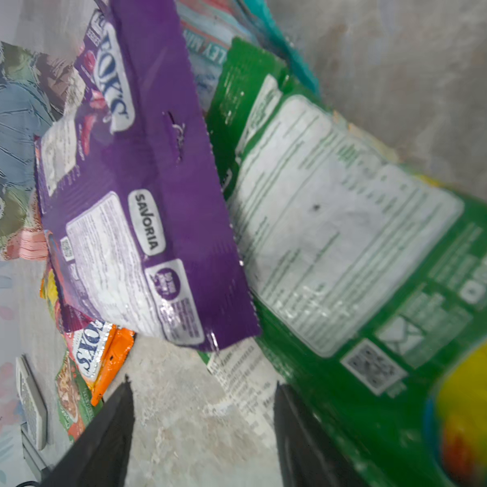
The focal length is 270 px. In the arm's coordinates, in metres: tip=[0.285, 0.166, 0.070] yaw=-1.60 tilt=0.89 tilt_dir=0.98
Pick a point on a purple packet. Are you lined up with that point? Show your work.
Purple packet: pixel (156, 202)
Going straight down, the gripper lands at: (252, 369)
Error right in the image ≈ -0.016 m
Error up in the image ≈ 0.065 m
Image right, in the arm's axes = (cos(yaw), sin(yaw)) = (cos(-1.60), sin(-1.60)) = (-0.029, -1.000)
Image up, in the arm's axes = (-sin(yaw), cos(yaw)) = (1.000, -0.029)
Move = error right · image right + error up · image up = -0.016 · (-0.029, -1.000) + 0.065 · (1.000, -0.029) = (0.065, 0.014) m
Goal = tip + move = (0.285, 0.166) + (0.065, 0.014) = (0.350, 0.180) m
Length of the move = √(0.065² + 0.014²) = 0.066 m
Lined up (within 0.02 m)? 0.066 ≥ 0.02, so no
